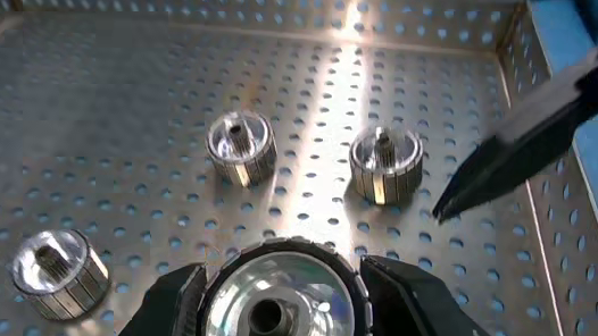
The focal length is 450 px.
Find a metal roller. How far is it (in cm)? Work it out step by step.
Position in the image: (385, 154)
Edge pixels: (386, 127), (386, 203)
Size in pixels = 203 − 127 = 76 px
Real size ≈ 4.0 cm
Distance = focal length × real size / size in pixels = 450 × 4.0 / 76 = 23.7 cm
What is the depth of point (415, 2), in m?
0.304
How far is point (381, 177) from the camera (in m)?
0.222
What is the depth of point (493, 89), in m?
0.289
